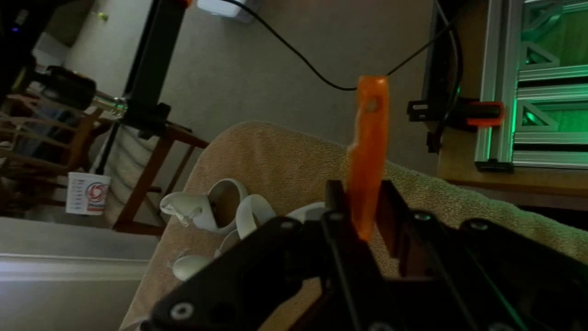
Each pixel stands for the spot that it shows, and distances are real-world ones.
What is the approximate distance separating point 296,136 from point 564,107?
13.71 inches

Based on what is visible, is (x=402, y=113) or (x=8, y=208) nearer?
(x=402, y=113)

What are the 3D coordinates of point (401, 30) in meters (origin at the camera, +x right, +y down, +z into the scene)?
(0.439, -0.567, 1.404)

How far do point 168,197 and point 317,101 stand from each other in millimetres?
1138

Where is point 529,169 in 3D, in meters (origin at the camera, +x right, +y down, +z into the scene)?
(0.268, 0.003, 0.388)

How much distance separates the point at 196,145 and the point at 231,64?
66.1cm

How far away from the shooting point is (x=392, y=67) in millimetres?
1383

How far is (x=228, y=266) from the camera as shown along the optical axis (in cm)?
9.8

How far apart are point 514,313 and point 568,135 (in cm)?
37.6

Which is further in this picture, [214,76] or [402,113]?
[214,76]

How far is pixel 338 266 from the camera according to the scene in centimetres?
9.1

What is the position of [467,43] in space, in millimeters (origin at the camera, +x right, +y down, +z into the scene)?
(238, -171, 468)

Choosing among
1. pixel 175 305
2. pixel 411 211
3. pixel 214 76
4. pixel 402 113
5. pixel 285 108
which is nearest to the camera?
pixel 175 305

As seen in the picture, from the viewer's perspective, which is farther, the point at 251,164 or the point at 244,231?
the point at 251,164

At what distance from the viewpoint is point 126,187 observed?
142.6cm

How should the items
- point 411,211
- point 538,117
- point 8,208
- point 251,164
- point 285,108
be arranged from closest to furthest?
point 411,211
point 538,117
point 251,164
point 285,108
point 8,208

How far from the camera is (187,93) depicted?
2.155m

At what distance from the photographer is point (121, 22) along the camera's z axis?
323.7cm

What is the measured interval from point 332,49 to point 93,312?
1.585 meters

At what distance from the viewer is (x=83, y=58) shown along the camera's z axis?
3549 mm

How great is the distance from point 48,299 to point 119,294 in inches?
11.15

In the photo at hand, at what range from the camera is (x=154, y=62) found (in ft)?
1.001

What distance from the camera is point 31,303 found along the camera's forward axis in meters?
1.251
